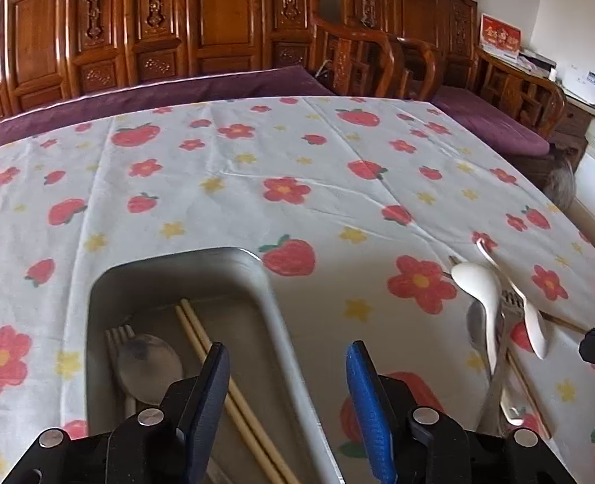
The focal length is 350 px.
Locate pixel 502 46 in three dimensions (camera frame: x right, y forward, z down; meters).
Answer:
(1.034, 1.318, -1.006)

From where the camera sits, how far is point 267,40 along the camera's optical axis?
3.601 feet

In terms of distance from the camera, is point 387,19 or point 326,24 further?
point 387,19

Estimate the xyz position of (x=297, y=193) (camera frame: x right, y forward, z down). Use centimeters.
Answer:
(0.0, 39.2, -5.5)

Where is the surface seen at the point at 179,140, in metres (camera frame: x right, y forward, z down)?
(-0.171, 0.470, -0.150)

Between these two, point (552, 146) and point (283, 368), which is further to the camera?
point (552, 146)

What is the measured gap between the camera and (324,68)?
1.08m

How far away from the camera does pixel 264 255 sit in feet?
1.03

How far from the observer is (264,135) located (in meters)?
0.50

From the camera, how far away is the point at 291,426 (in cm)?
20.2

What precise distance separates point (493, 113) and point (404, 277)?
1136 mm

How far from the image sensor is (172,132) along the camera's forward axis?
493 mm

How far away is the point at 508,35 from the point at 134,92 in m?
1.72

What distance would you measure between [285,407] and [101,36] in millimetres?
1275

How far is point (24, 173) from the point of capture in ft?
1.30

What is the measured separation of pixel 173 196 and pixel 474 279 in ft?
1.06

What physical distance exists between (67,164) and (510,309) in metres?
0.58

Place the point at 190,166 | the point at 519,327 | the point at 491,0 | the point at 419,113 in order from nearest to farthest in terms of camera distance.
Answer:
the point at 519,327 → the point at 190,166 → the point at 419,113 → the point at 491,0

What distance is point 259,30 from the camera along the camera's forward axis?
107.1cm

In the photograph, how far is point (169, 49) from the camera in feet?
3.32

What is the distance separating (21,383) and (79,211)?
21.4 centimetres

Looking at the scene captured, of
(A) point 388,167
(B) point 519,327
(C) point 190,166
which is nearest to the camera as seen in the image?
(B) point 519,327

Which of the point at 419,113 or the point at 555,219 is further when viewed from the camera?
the point at 419,113
